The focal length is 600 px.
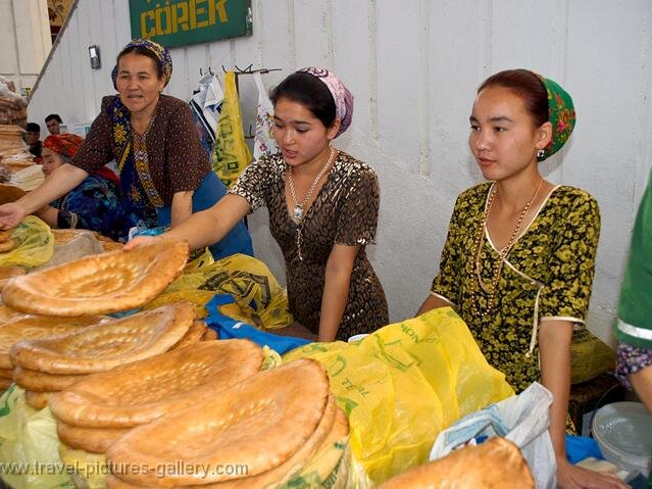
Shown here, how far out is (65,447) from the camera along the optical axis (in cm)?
103

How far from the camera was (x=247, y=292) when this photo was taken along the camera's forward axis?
92.5 inches

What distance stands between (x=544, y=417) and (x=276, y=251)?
12.1 feet

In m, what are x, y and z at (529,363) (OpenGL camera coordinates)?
(0.61, -0.36, -1.81)

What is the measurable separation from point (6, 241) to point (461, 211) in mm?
1702

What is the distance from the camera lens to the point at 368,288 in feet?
8.10

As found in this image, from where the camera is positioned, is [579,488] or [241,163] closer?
[579,488]

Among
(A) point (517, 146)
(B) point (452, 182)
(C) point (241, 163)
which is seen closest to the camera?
(A) point (517, 146)

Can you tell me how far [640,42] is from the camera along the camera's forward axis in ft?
7.87

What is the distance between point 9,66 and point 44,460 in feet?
40.2

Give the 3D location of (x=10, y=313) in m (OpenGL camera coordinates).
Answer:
(-0.95, -0.21, -1.81)

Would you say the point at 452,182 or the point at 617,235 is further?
the point at 452,182

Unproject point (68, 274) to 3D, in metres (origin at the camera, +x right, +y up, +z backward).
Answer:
(-0.64, -0.07, -1.49)

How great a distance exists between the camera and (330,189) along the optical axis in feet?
7.43

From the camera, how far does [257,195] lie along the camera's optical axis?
2385 millimetres

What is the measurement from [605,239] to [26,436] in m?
2.38

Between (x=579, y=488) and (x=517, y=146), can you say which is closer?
(x=579, y=488)

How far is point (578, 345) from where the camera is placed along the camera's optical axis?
2437 mm

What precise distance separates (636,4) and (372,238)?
1414 mm

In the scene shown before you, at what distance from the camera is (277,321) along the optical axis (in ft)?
8.13

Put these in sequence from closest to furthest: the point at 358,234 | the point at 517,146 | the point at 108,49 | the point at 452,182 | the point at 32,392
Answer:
the point at 32,392
the point at 517,146
the point at 358,234
the point at 452,182
the point at 108,49

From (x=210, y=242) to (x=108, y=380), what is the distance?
1112mm

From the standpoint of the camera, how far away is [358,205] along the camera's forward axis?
2232mm
